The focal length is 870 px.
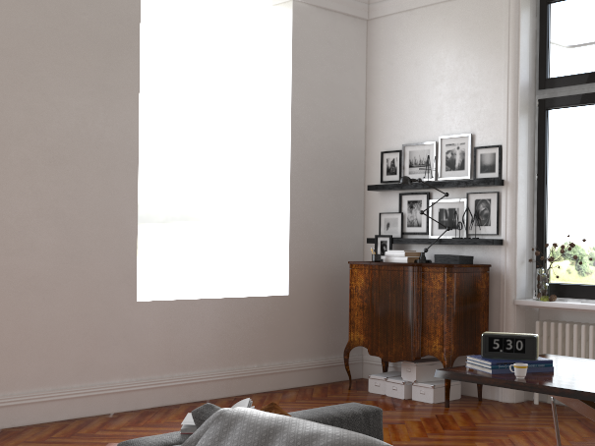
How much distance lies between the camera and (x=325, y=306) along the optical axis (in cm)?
850

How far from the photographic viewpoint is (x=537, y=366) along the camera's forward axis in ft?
13.8

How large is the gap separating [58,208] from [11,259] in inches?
20.8

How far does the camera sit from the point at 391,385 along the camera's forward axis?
7752mm

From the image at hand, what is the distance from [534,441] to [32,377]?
367 centimetres

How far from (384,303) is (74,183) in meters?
2.84

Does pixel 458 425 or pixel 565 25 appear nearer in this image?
pixel 458 425

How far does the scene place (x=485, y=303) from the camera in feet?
24.8

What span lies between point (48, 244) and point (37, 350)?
79cm

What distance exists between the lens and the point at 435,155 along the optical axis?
8.17 metres

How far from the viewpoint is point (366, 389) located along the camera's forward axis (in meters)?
8.14

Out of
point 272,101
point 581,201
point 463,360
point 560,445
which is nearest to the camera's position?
point 560,445

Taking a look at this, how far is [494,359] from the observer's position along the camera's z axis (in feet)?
13.9

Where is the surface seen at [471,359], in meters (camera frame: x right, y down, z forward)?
(0.87, 0.68, 4.32)

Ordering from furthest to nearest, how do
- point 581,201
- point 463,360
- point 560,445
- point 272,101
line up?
point 272,101
point 463,360
point 581,201
point 560,445

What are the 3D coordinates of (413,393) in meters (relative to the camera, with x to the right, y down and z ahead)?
(1.02, 1.50, 7.60)

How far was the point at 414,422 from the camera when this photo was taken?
21.7ft

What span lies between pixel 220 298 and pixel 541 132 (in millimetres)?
3184

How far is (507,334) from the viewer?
4.25 m

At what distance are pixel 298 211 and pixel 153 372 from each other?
2096 mm

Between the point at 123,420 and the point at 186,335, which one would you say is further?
the point at 186,335

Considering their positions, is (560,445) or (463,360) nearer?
(560,445)

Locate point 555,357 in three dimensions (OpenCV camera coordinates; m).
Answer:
(1.44, 0.75, 4.80)
